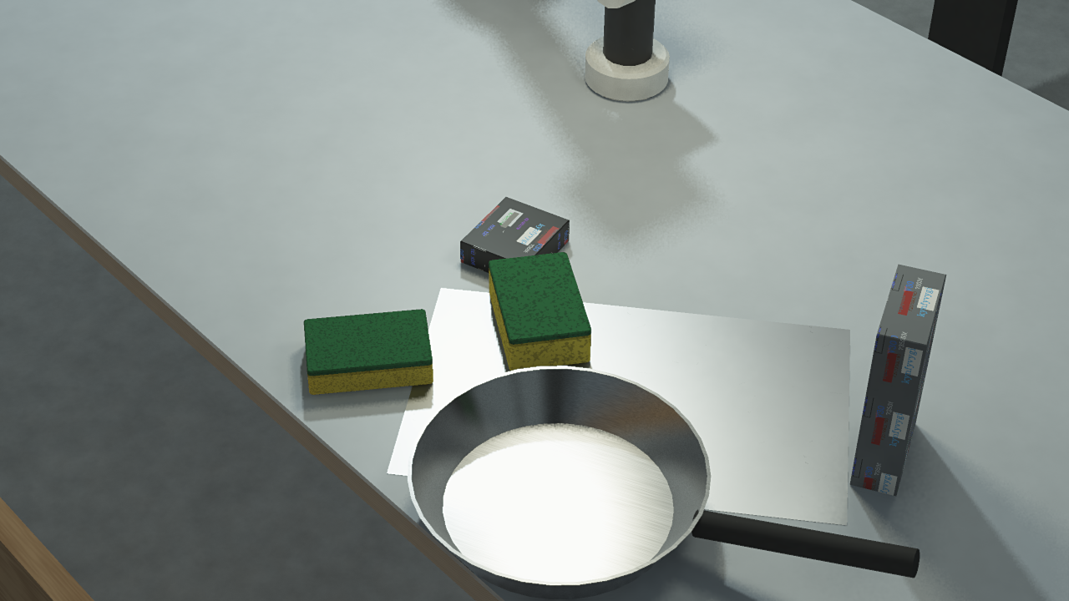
Query: From where the camera is, is point (x=147, y=182) the more distant one compared to the pan at (x=585, y=487)? Answer yes or no.
Result: Yes.
Query: From where this photo was taken, how far away is the box at (x=897, y=378)?
Result: 4.5 feet.
Query: What's the camera depth reading for point (x=448, y=592)?
Result: 8.4 feet.
Query: What is the Euclidean distance between the sponge at (x=367, y=351) and the pan at (x=585, y=487)?
Result: 0.8 feet.
Query: How far away from the viewer does the sponge at (x=367, y=351) sit?
Result: 5.0 feet.
Query: Estimate how far from the lens point (x=560, y=415) is.
Result: 4.9 feet.
Query: More than 10 feet between the camera and point (x=503, y=522)? Answer yes or no.
Result: No.
Query: From this vantage point, how far off is point (x=622, y=406)?
Result: 4.9 feet.
